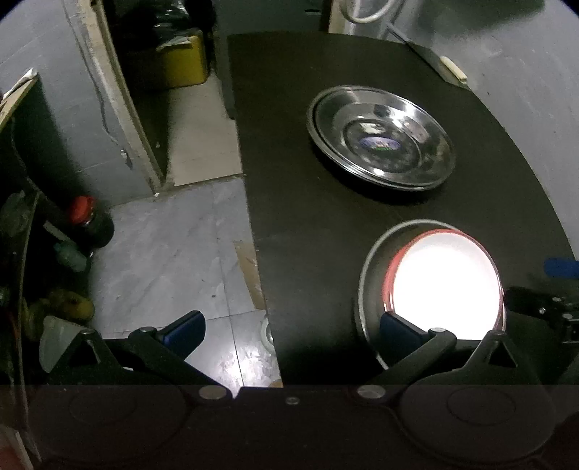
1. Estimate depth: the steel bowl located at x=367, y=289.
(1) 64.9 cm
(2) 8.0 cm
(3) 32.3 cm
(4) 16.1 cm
4
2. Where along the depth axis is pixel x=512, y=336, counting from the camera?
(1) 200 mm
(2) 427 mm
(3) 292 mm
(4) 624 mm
1
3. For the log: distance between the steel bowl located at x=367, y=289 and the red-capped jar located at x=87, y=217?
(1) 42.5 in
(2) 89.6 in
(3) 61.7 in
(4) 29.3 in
1
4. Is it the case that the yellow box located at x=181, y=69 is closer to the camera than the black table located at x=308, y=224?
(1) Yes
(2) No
2
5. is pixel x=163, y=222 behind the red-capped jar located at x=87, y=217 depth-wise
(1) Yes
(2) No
1
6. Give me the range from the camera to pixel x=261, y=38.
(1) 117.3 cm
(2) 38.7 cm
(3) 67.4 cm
2
